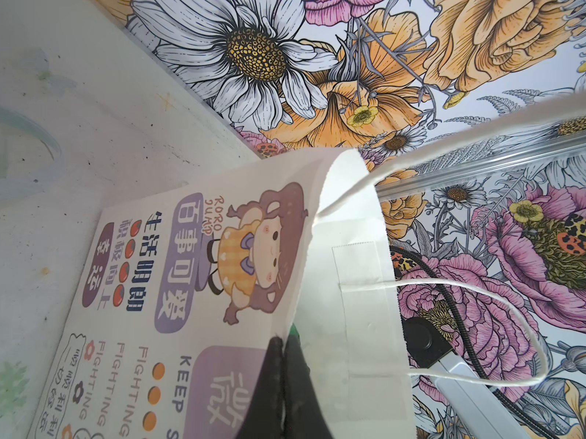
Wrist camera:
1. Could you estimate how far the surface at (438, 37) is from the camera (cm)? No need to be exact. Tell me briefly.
The estimated depth of the surface at (438, 37) from the camera is 40 cm.
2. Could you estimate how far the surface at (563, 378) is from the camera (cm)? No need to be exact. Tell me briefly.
The estimated depth of the surface at (563, 378) from the camera is 55 cm.
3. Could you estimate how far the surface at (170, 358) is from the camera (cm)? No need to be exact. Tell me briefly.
The estimated depth of the surface at (170, 358) from the camera is 14 cm.
